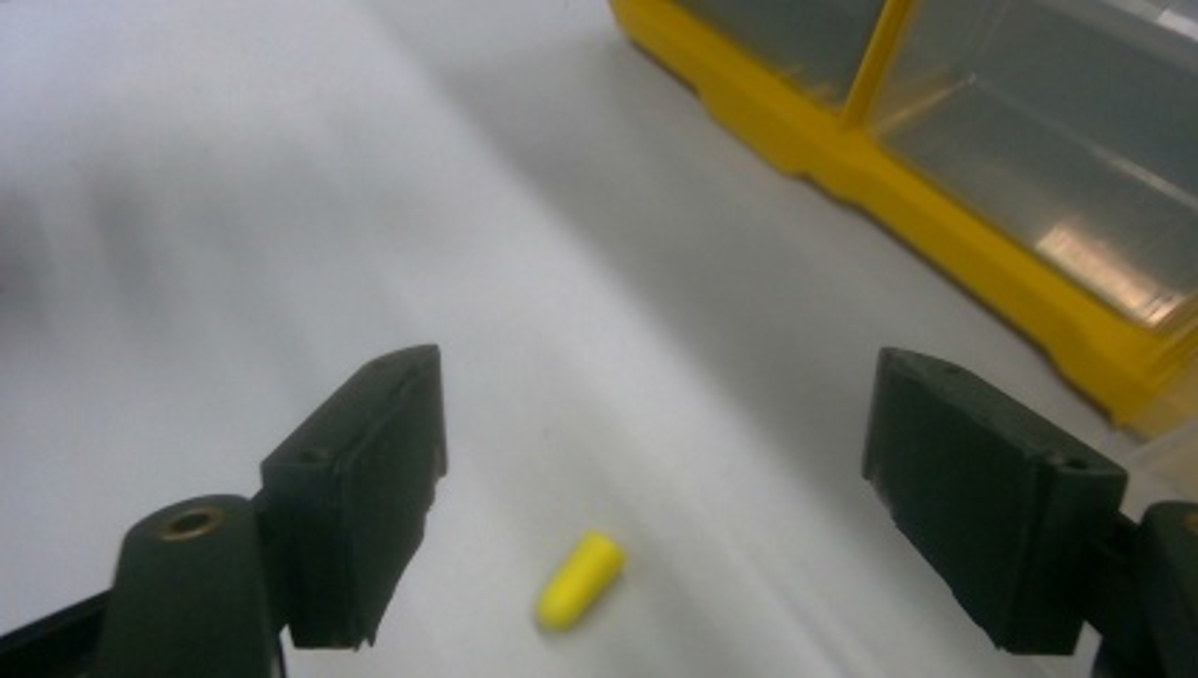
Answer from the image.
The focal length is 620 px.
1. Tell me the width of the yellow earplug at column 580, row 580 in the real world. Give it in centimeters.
approximately 1.1 cm
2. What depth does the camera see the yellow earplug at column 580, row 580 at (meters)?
approximately 0.147 m
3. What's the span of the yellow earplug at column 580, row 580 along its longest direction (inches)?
approximately 1.0 in
